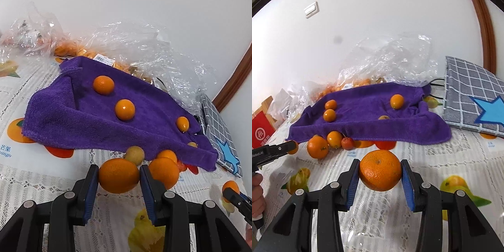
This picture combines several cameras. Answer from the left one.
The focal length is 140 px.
Please compute the straight-line distance between point <183, 93> and the small orange seen at <119, 179>.
A) 0.067 m
B) 0.394 m
C) 0.218 m
D) 0.121 m
B
For my depth test, please say which of point <170, 65> and point <41, 166> is the farther object.
A) point <170, 65>
B) point <41, 166>
A
Find out if the small orange seen at <119, 179> is farther than 0.3 m from the camera
A) No
B) Yes
A
What's the depth to point <35, 85>?
A) 0.188 m
B) 0.092 m
A
Would you say point <22, 43> is behind point <158, 101>, depth-wise, from the camera's view?
A) No
B) Yes
A
Report the point-to-point distance between point <35, 85> and point <22, 43>.
A) 0.086 m
B) 0.126 m
C) 0.184 m
B
